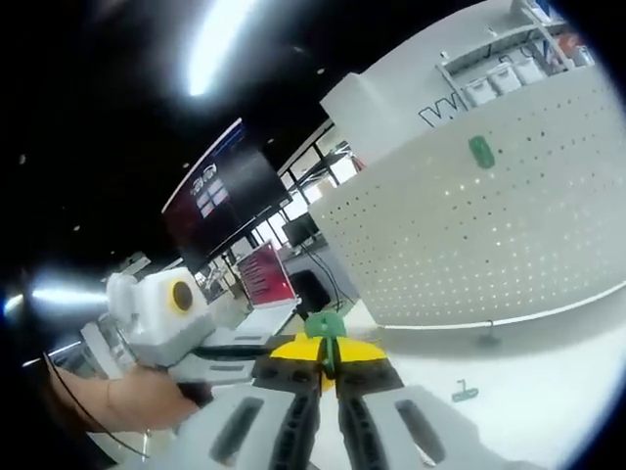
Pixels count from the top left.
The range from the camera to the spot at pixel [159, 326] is 9.7 cm.
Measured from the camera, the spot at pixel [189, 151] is 219.6 cm away.
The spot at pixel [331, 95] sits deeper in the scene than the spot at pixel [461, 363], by 221.4 cm.
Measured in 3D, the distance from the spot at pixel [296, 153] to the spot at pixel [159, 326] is 467.4 cm.
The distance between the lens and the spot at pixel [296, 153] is 429.2 cm.
